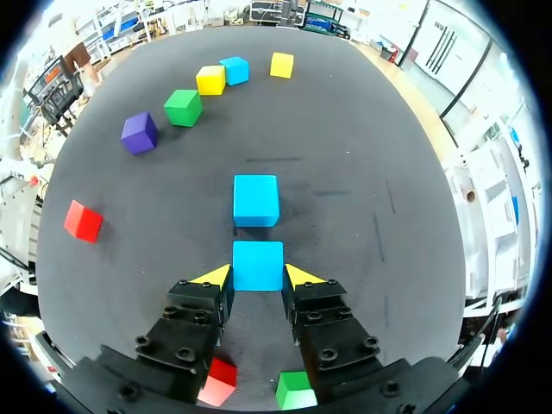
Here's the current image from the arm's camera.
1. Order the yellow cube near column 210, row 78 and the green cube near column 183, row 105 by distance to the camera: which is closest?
The green cube.
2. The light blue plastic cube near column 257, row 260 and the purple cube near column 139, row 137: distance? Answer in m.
0.159 m.
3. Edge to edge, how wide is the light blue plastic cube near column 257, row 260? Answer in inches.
1.1 in.
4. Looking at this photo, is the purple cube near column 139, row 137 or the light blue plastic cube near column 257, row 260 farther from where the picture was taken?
The purple cube.
